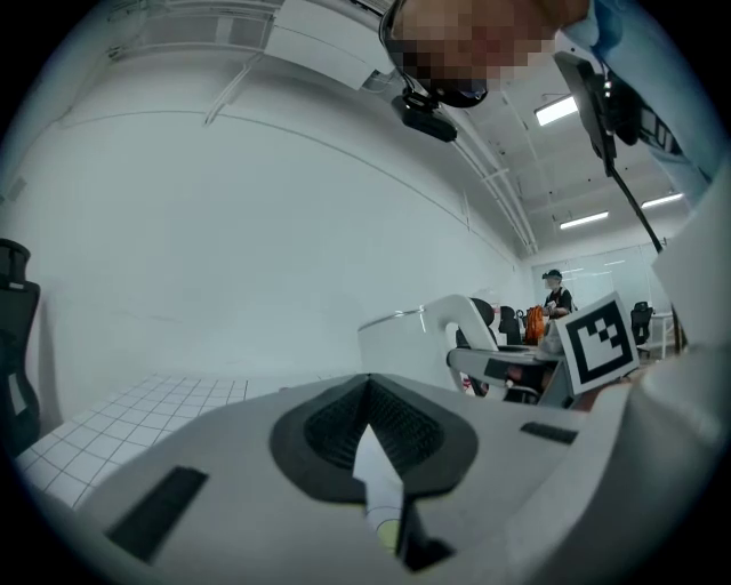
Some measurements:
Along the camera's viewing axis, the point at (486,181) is 1462 mm out.
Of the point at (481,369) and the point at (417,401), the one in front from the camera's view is the point at (417,401).
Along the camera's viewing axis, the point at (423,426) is 60 mm out.
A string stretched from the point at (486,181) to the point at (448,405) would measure 2246 mm.
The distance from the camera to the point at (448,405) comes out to 65 mm.
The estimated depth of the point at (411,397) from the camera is 75 mm.
